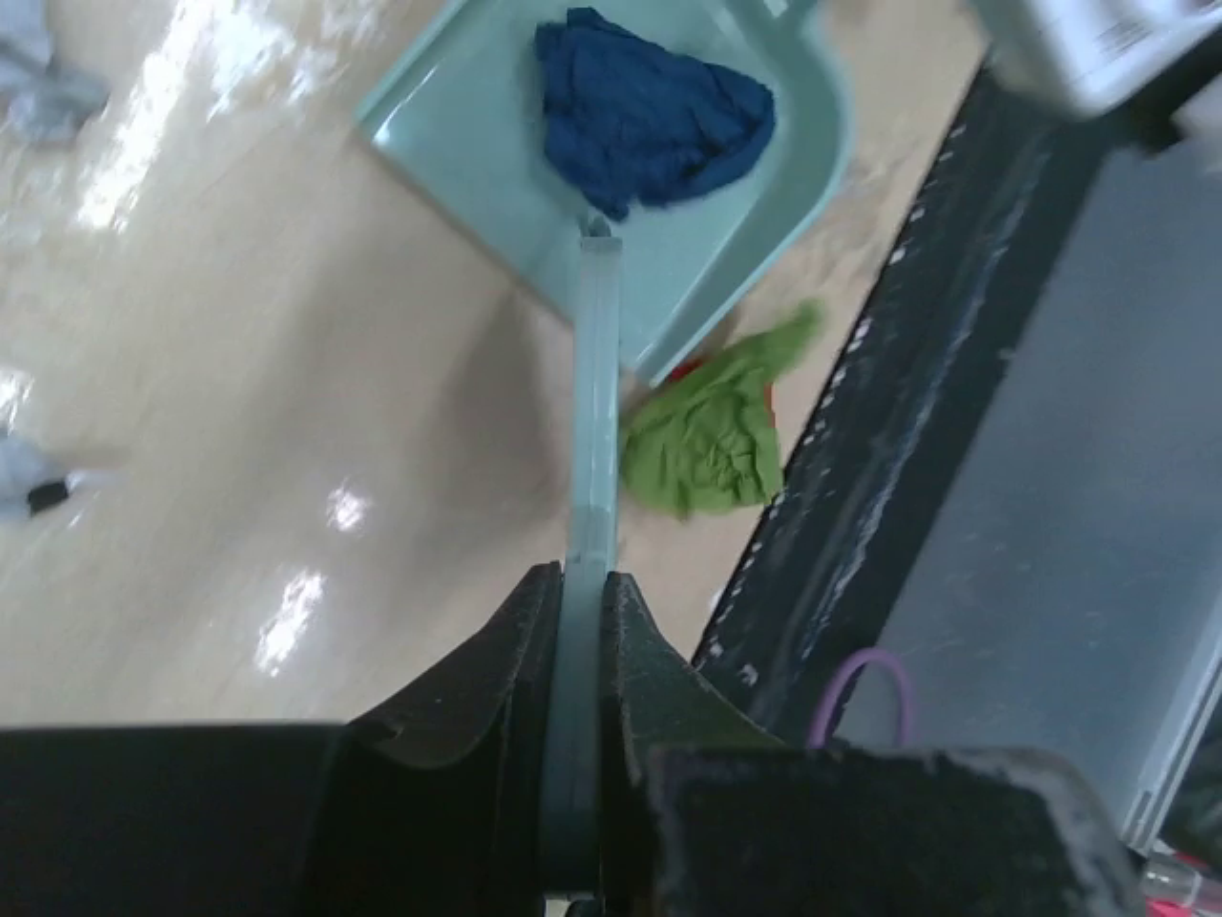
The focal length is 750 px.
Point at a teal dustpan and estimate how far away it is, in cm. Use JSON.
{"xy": [762, 211], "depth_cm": 31.8}
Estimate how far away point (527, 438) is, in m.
0.294
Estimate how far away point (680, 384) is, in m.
0.317
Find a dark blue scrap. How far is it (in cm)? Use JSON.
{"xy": [650, 106], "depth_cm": 26.6}
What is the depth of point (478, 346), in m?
0.277
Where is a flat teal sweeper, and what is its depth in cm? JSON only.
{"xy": [596, 383], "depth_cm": 16.4}
